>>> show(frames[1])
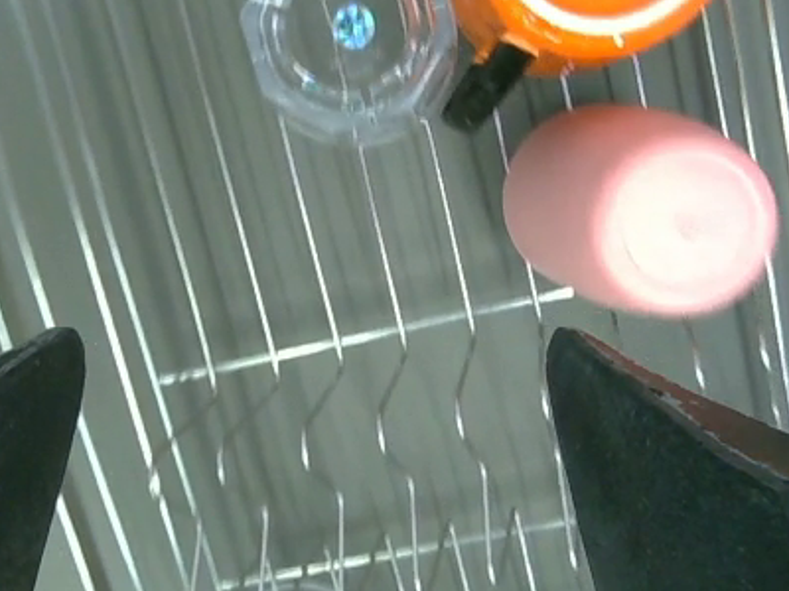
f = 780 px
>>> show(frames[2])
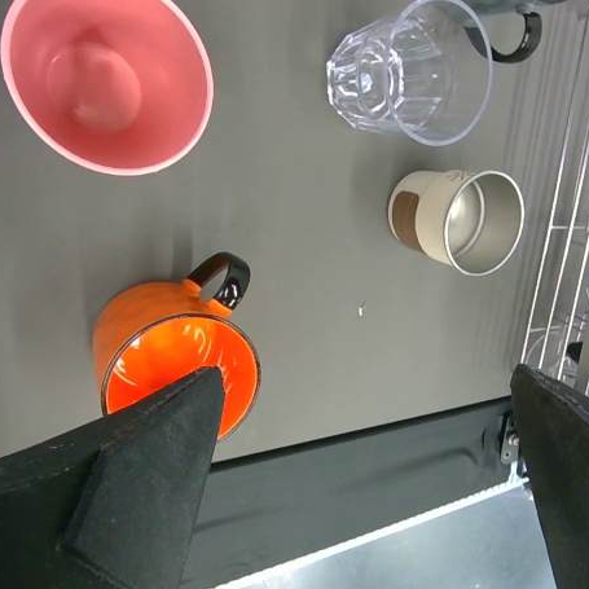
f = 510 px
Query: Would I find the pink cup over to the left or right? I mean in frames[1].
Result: right
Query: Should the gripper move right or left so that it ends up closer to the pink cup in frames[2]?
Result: left
